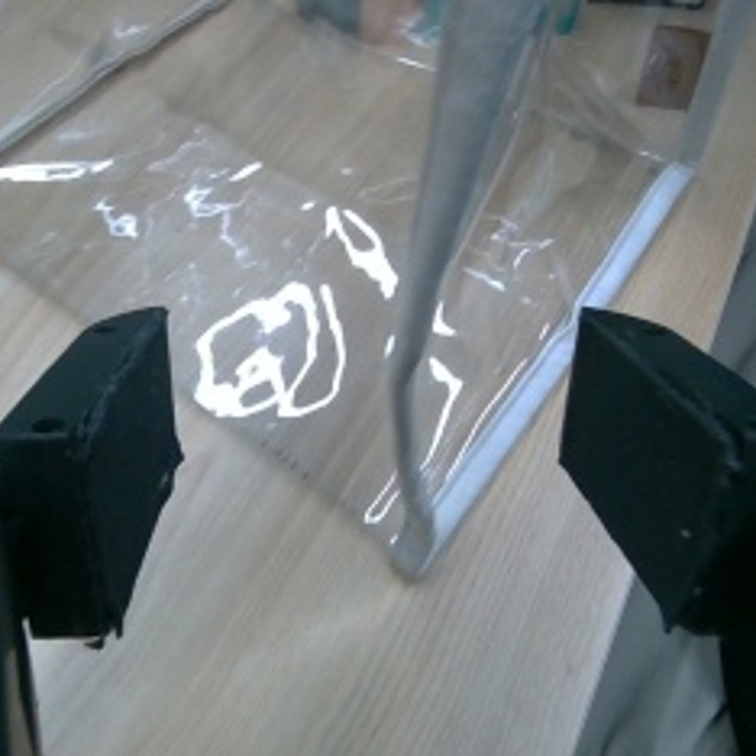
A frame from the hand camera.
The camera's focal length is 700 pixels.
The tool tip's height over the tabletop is 4 inches.
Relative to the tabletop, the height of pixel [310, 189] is 0 inches.
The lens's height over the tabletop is 8 inches.
